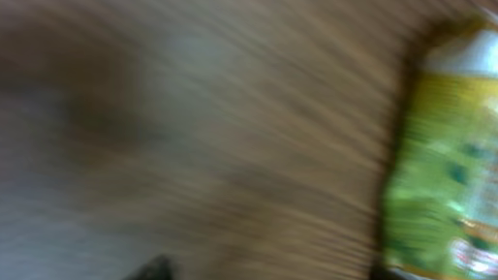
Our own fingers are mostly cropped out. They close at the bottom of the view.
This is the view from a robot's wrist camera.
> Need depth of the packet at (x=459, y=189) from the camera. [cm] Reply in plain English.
The depth is 15.5 centimeters.
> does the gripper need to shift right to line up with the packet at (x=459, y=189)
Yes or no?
yes
